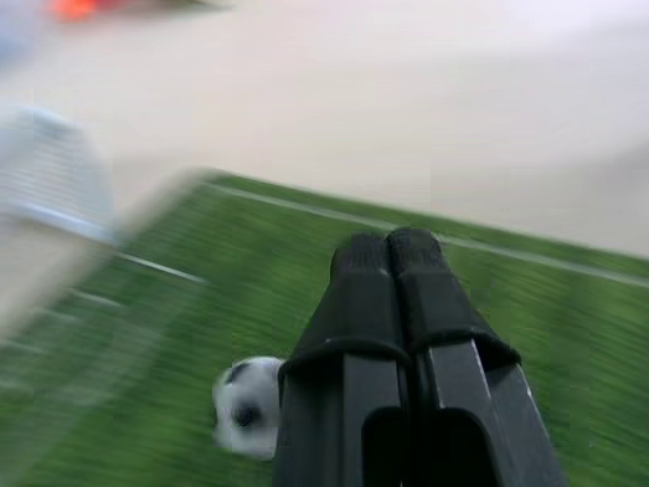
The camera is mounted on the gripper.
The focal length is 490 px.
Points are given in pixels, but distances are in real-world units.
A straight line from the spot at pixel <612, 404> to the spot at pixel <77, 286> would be 182mm long.
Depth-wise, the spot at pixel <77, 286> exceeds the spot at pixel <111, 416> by 50mm.
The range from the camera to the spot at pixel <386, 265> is 83mm.
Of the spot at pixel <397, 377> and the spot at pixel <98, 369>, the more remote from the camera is the spot at pixel <98, 369>.
